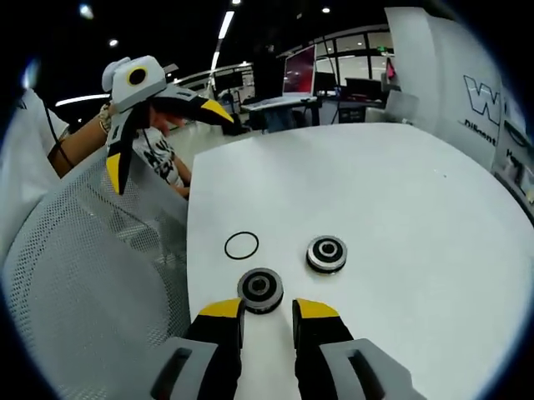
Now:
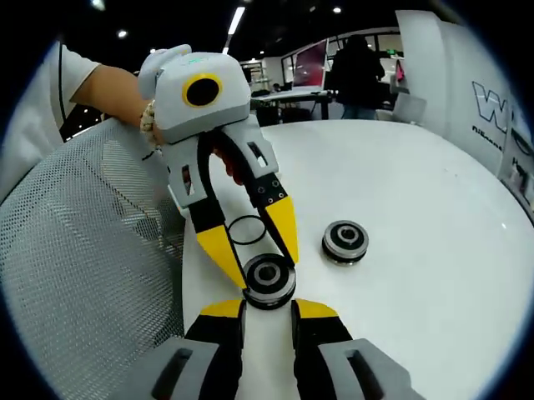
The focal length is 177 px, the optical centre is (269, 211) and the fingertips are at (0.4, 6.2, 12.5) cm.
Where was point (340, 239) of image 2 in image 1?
[321, 254]
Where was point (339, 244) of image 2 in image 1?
[320, 258]
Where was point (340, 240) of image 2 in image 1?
[321, 254]
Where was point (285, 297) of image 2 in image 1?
[275, 303]
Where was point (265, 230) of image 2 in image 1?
[257, 245]
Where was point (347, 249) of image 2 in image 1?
[328, 262]
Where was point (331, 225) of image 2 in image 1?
[314, 240]
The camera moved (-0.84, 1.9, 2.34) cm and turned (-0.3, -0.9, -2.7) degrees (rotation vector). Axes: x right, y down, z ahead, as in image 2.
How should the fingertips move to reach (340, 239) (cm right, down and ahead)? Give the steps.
In image 1: (321, 254)
Lens distortion: too large to triangulate
Depth ≈ 13.9 cm
Right of the camera ≈ 5.9 cm
Down from the camera ≈ 2.4 cm
From the fingertips = (right, down, depth) - fingertips = (5.9, 2.4, 13.9) - (0.4, 6.2, 12.5) = (5.5, -3.8, 1.4) cm
Between the fingers? no
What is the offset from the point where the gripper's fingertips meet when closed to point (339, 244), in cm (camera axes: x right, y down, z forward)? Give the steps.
In image 1: (320, 258)
Lens distortion: too large to triangulate
Depth ≈ 13.8 cm
Right of the camera ≈ 5.8 cm
Down from the camera ≈ 2.8 cm
From the fingertips = (right, down, depth) - fingertips = (5.8, 2.8, 13.8) - (0.4, 6.2, 12.5) = (5.4, -3.4, 1.3) cm
Between the fingers? no
